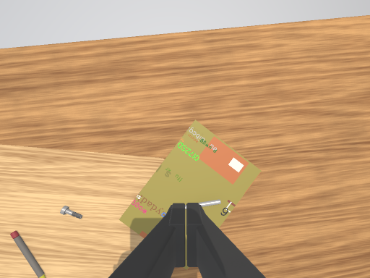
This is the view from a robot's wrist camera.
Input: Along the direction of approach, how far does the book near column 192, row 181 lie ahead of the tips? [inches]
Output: about 5 in
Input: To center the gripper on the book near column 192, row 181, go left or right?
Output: right
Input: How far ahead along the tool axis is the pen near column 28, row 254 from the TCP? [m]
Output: about 0.13 m
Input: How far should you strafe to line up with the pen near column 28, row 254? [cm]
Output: 22 cm to the left
